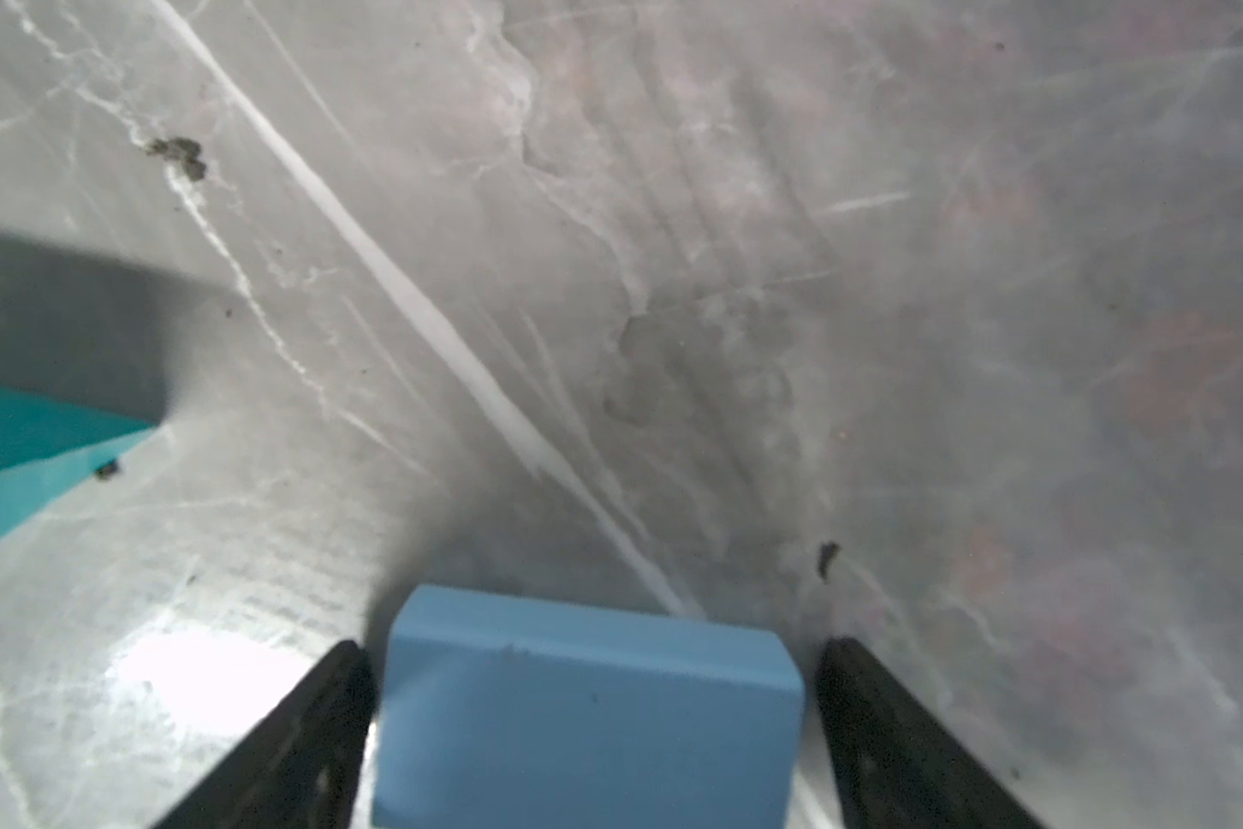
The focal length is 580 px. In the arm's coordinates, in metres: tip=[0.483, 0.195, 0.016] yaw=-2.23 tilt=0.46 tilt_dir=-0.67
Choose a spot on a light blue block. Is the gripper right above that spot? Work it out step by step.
Light blue block: pixel (585, 724)
Spot straight below the gripper: (595, 683)
Gap right in the image: about -0.002 m
Gap up in the image: about 0.005 m (measured parallel to the ground, though from here the point appears below the landing spot)
Image right, in the arm's axes = (cos(yaw), sin(yaw)) = (cos(-2.23), sin(-2.23)) = (-0.612, -0.790)
Image up, in the arm's axes = (-sin(yaw), cos(yaw)) = (0.790, -0.612)
Move = gap right * image right + gap up * image up = -0.002 * (-0.612, -0.790) + 0.005 * (0.790, -0.612) = (0.005, -0.001) m
Goal = tip + move = (0.483, 0.195) + (0.005, -0.001) = (0.488, 0.194) m
Distance to move = sqrt(0.005^2 + (-0.001)^2) = 0.005 m
Lined up (within 0.02 m)? 0.005 < 0.02, so yes
